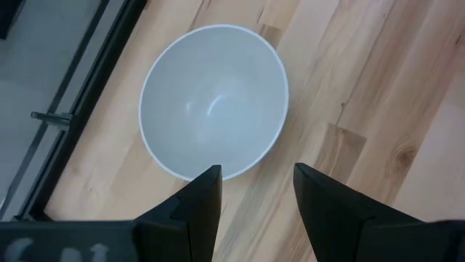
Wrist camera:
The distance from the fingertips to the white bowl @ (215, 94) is 18.8 centimetres.
